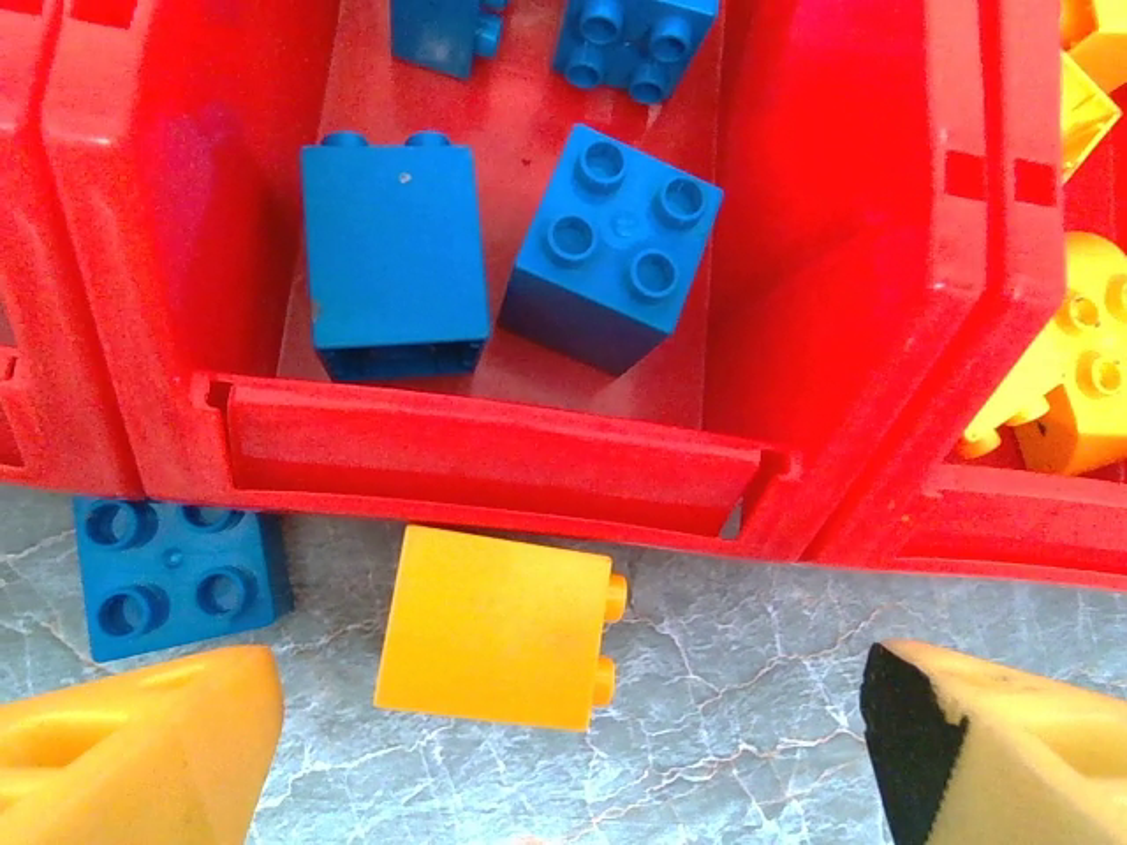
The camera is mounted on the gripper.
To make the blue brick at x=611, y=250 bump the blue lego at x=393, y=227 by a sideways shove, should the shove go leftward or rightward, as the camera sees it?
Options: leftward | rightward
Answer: leftward
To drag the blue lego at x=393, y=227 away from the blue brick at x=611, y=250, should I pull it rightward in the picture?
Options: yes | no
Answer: no
